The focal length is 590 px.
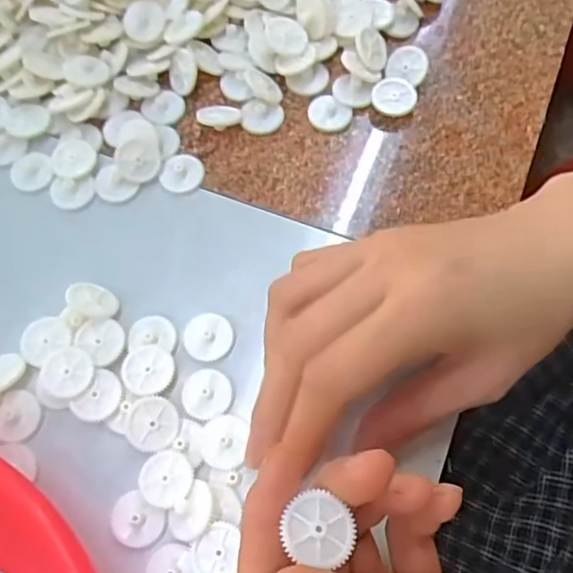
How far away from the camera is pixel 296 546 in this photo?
0.168 m

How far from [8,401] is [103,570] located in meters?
0.079

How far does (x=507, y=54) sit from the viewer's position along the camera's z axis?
0.313 metres

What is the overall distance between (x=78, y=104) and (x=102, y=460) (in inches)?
6.76

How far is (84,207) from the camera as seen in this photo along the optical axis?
11.20 inches

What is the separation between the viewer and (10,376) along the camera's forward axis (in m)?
0.248

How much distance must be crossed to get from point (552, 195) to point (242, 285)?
0.139 metres

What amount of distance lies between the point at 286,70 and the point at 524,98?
0.401 ft

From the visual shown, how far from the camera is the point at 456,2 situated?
325 millimetres

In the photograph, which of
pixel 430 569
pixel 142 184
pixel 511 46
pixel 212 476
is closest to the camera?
pixel 430 569

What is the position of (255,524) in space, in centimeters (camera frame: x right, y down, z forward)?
(-0.9, 7.1, 17.5)

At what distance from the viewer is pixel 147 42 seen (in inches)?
12.11

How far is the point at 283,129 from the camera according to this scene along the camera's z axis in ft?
0.984

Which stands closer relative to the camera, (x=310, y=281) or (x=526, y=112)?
(x=310, y=281)

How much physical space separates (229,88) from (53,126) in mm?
91

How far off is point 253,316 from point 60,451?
0.323 ft

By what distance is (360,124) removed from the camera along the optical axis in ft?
0.990

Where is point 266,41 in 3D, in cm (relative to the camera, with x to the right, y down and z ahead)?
(-1.0, -12.6, 30.3)

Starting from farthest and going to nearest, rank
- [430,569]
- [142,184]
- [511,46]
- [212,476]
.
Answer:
[511,46]
[142,184]
[212,476]
[430,569]

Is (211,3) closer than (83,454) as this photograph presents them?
No

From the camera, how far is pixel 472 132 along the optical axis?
0.297m

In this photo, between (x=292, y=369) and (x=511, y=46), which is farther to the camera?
(x=511, y=46)

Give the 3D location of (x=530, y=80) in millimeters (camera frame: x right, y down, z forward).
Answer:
(127, -107, 307)
